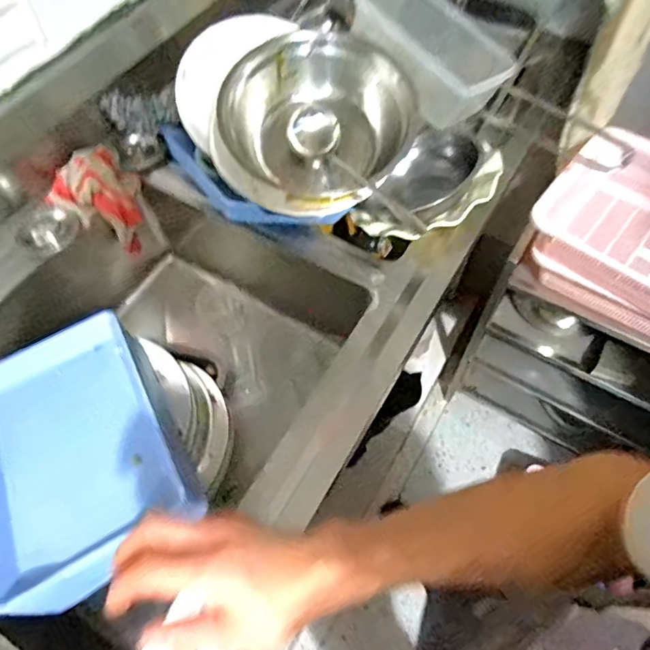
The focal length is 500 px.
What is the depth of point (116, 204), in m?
0.707
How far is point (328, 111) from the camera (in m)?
0.603
